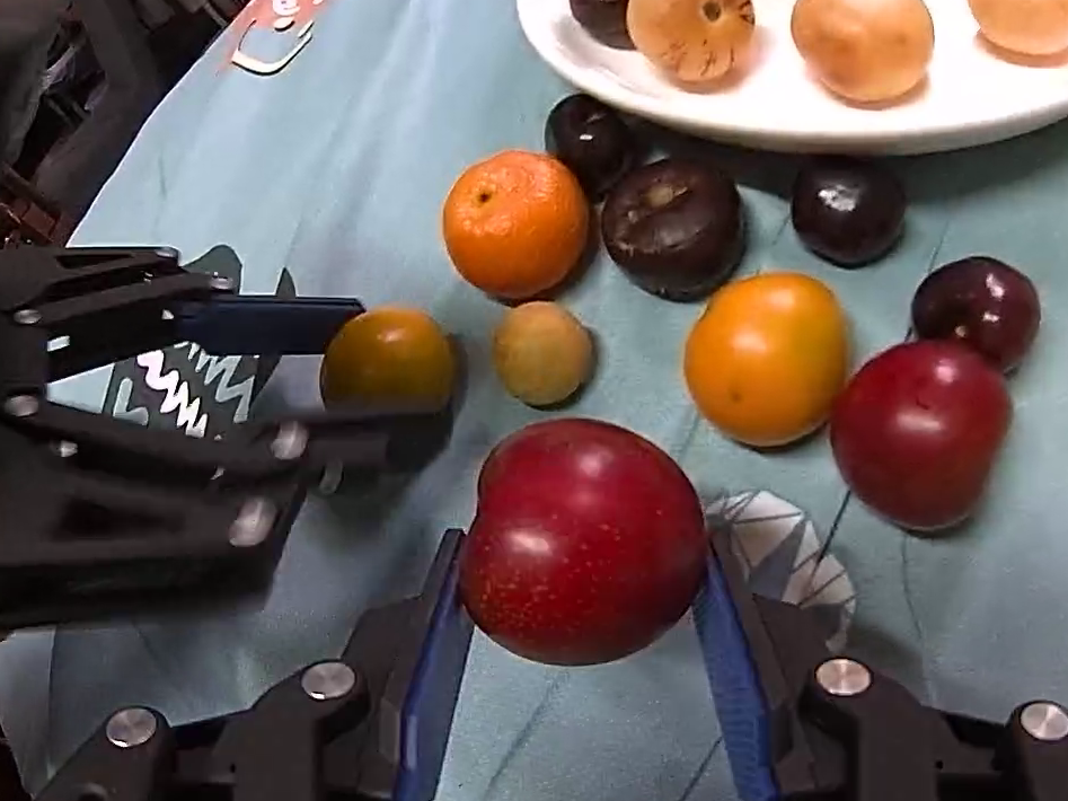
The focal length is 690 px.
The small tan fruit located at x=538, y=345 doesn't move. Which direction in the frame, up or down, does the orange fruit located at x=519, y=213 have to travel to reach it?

Down

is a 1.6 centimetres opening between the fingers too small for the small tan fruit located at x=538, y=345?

Yes

